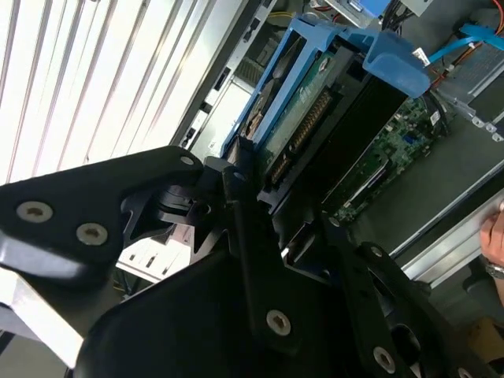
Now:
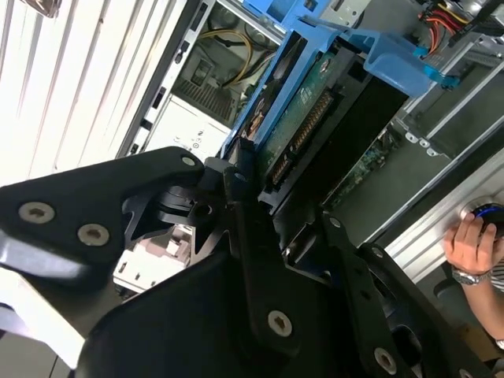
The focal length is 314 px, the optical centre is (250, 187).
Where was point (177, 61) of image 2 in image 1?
[245, 40]
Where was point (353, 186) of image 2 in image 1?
[394, 177]
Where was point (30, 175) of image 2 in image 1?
[61, 166]
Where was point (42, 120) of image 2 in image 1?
[77, 108]
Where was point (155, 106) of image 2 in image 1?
[217, 88]
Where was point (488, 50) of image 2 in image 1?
out of view
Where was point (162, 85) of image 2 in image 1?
[227, 65]
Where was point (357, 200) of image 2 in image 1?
[401, 190]
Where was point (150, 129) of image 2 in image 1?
[208, 112]
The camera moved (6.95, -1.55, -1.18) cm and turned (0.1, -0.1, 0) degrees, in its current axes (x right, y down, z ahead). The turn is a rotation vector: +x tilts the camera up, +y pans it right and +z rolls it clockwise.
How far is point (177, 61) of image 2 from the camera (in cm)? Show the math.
In image 1: (245, 40)
Lens distortion: small
Without the rotation = (245, 40) rotated by (-0.1, 0.1, 0) degrees = (246, 41)
Parallax in x = 246 − 177 = 69 px
Pixels from centre = 246 − 250 = -4 px
Depth = (focal length × move right − pixels from centre × move ahead) ÷ parallax = (314 × 6.95 − (-4) × (-1.18)) ÷ 69 = (2182.3 − 4.72) ÷ 69 = 2177.58 ÷ 69 = 31.6 cm
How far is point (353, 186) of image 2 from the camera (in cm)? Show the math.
In image 1: (394, 177)
Lens distortion: small
Without the rotation = (394, 177) rotated by (-0.1, 0.1, 0) degrees = (395, 178)
Parallax in x = 395 − 353 = 42 px
Pixels from centre = 395 − 250 = 145 px
Depth = (focal length × move right − pixels from centre × move ahead) ÷ parallax = (314 × 6.95 − 145 × (-1.18)) ÷ 42 = (2182.3 − (-171.1)) ÷ 42 = 2353.4 ÷ 42 = 56.0 cm
